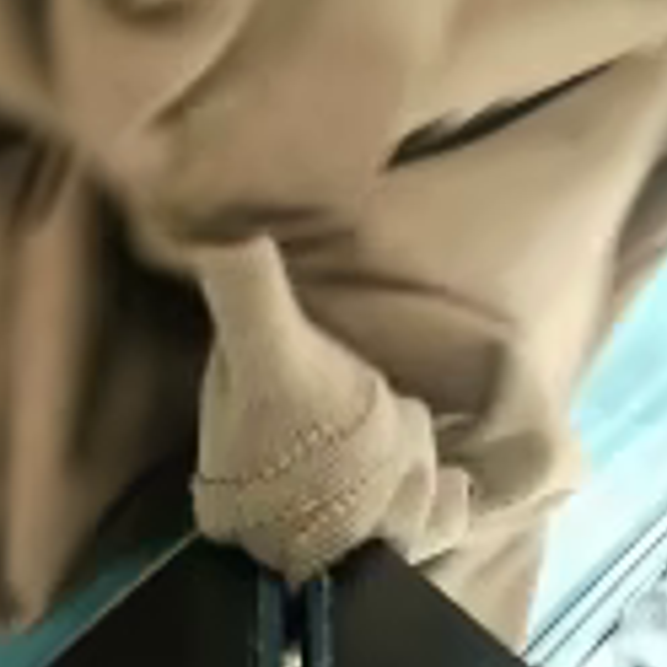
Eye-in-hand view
Please tell me the depth of the point at (605, 632) as seen from the camera.
Answer: 543 mm.
Camera-to-point at (658, 599) range?
Answer: 584 mm.
Tell me the distance from the camera to the point at (637, 524).
Answer: 543 mm.
Looking at this photo, what's the depth of the point at (658, 605)?
Answer: 584 mm.
camera to the point at (583, 578) distance pls
Answer: 509 mm.
please estimate depth for the point at (653, 524)
Answer: 558 mm.
Estimate depth: the point at (664, 400).
Answer: 531 mm.
